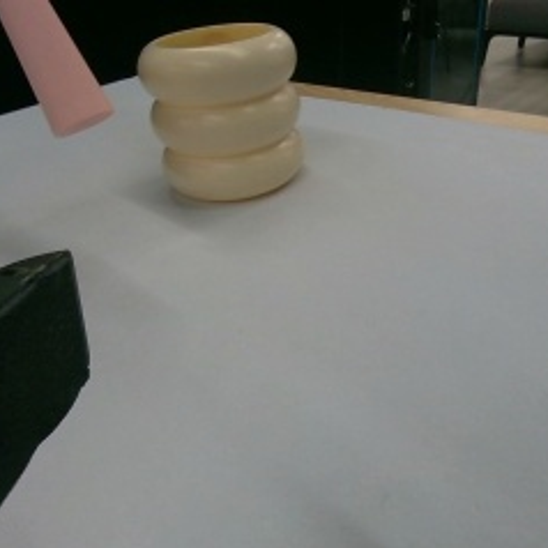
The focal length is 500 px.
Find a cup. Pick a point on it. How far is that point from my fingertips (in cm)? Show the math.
Where the fingertips would meet: pixel (335, 305), depth ≈ 11.2 cm
Cup: pixel (229, 109), depth ≈ 31.1 cm
Forward = object depth - fingertip depth = 31.1 - 11.2 = 19.9 cm
Right of the fingertips ≈ -5.0 cm
Down from the fingertips ≈ -11.0 cm
Distance = √(forward² + right² + down²) = √(19.9² + (-5.0)² + (-11.0)²) = 23.3 cm
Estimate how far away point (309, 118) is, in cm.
48.0
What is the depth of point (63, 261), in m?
0.083
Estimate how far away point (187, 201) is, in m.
0.353
